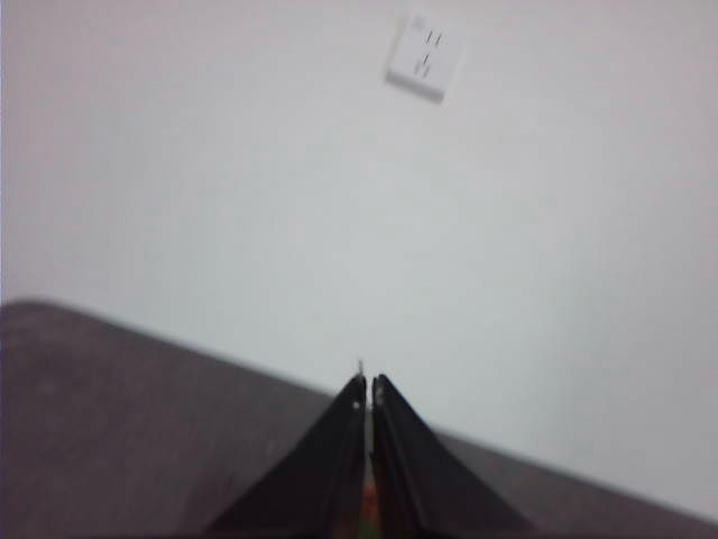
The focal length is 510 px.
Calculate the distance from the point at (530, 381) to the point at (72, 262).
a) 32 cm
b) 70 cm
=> b)
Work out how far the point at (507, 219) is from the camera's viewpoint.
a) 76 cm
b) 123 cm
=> a)
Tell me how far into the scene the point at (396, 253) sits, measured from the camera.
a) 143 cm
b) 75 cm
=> b)
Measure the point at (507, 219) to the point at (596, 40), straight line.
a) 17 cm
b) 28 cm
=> b)
